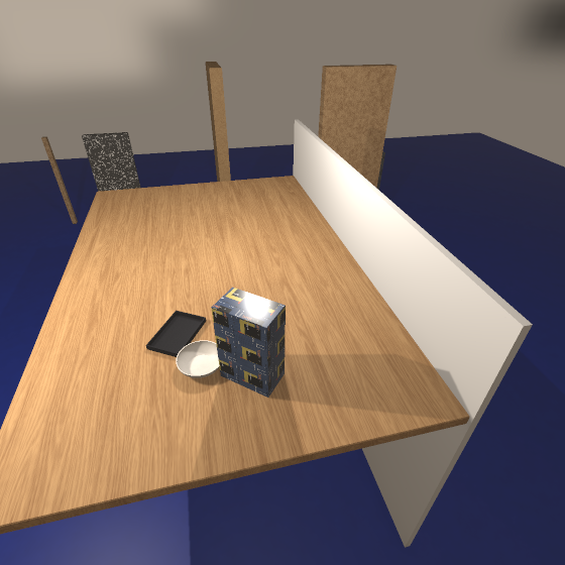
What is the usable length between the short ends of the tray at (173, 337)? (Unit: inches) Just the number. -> 5.9
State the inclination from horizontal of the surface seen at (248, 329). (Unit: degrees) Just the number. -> 90
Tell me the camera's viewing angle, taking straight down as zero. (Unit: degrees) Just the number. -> 54
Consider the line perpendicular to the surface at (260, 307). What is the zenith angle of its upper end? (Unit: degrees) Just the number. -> 0
